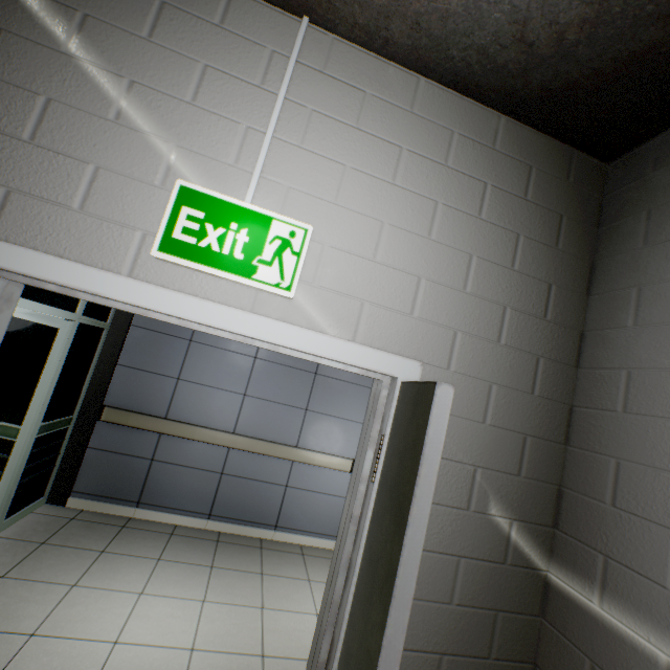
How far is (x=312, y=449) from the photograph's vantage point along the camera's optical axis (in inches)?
172

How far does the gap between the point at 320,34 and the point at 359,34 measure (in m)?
0.15

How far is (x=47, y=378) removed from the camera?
3.06 m

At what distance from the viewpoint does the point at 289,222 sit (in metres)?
1.20

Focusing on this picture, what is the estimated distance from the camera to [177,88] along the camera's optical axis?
1184 mm

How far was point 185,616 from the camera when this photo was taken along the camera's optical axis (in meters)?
2.62

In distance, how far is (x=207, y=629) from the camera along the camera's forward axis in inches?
100

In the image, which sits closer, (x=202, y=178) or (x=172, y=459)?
(x=202, y=178)

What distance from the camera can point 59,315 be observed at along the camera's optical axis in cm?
295

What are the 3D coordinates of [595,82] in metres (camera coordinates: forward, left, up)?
(1.27, -0.99, 0.96)

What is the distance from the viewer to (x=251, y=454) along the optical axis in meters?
4.20

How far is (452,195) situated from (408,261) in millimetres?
361

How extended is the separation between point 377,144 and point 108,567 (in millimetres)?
3860

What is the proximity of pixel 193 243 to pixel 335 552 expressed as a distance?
1.30m

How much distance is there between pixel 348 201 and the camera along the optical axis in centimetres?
129

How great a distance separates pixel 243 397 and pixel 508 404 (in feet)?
11.4

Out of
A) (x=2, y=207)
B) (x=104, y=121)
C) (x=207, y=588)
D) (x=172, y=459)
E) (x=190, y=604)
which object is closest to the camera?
(x=2, y=207)

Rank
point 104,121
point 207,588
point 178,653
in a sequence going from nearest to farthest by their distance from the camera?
1. point 104,121
2. point 178,653
3. point 207,588

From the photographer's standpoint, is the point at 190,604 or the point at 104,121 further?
the point at 190,604

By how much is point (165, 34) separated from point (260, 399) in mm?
3641

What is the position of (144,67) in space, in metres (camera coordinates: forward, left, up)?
(1.17, 0.66, 0.93)

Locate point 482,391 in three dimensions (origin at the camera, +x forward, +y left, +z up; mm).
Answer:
(1346, -591, -225)

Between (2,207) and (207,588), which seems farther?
(207,588)
